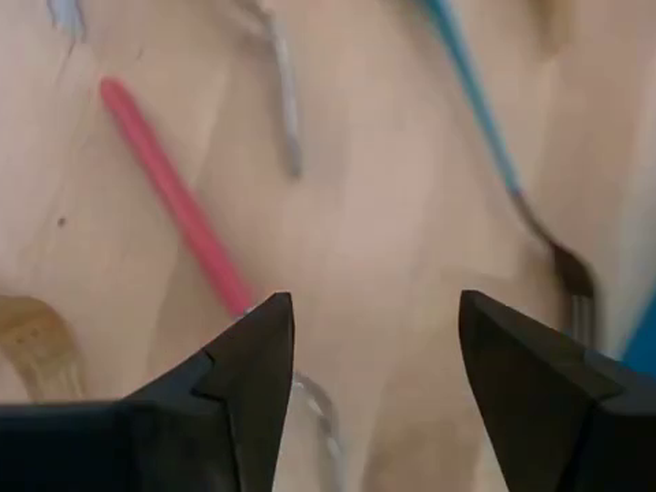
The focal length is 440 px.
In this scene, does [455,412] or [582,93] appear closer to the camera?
[455,412]

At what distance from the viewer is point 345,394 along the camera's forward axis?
0.179 meters

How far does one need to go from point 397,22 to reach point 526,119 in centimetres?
7.3

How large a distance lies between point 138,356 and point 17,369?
0.038m

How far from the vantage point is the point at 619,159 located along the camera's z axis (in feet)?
0.687

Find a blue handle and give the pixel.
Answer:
[474,101]

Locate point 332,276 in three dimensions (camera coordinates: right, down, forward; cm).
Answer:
(0.2, 1.2, 18.1)

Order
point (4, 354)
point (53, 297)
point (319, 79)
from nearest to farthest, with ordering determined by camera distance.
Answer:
point (4, 354)
point (53, 297)
point (319, 79)

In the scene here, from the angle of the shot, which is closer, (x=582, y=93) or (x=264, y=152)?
(x=264, y=152)

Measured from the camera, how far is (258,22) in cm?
18.2

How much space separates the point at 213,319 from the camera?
171mm

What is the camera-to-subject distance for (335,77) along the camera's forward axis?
186mm

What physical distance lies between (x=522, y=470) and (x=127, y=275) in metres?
0.144

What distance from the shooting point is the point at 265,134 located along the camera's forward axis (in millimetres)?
179

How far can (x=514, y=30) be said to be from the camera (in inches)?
8.00

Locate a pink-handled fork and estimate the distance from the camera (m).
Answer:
(174, 192), 0.166 m

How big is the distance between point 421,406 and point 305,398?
0.161 feet

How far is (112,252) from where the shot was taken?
16.6 centimetres

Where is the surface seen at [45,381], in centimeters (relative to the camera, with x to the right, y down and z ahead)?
(-9.7, 4.7, 15.1)
